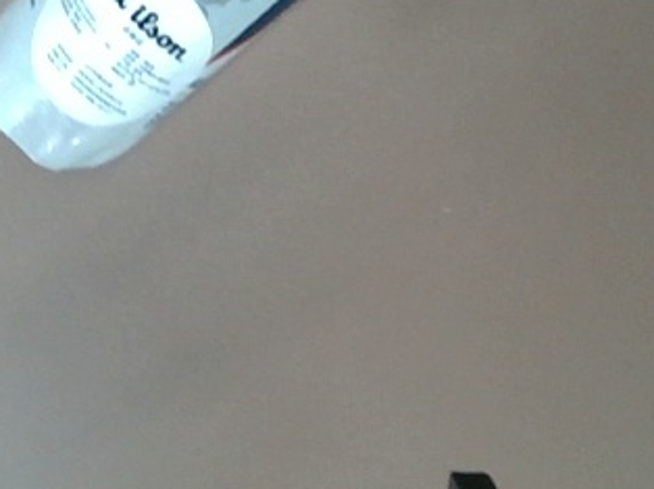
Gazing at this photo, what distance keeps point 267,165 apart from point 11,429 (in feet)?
0.868

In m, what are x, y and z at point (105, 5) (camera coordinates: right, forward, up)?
(-0.078, 0.274, 0.084)

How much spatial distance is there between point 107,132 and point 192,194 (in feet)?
0.301

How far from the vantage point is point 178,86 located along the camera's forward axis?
30.1 centimetres

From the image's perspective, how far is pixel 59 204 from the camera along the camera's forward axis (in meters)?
0.408

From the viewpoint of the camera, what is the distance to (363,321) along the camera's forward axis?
0.428 meters

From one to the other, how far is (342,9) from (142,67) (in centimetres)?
9.6

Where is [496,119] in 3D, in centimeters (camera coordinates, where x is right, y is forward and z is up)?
(7.4, 35.9, 5.5)

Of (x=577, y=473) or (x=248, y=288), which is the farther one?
(x=577, y=473)

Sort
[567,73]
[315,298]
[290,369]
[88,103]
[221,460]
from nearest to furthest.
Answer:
1. [88,103]
2. [567,73]
3. [315,298]
4. [290,369]
5. [221,460]

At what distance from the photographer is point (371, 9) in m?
0.337

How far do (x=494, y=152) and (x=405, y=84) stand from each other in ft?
0.171

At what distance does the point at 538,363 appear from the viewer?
1.416 ft

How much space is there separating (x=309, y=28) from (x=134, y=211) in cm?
13.3

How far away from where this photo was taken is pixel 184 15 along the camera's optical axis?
0.274 metres

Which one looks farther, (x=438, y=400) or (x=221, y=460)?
(x=221, y=460)

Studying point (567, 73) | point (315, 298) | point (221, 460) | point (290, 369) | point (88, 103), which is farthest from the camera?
point (221, 460)

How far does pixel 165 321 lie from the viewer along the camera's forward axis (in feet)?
1.455

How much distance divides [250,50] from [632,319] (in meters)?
0.227

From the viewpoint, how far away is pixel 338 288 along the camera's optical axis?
0.419m

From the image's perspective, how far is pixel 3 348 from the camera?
0.469 meters

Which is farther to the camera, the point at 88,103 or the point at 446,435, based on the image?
the point at 446,435

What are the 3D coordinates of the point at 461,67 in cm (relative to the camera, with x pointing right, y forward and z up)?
(5.7, 34.7, 7.6)
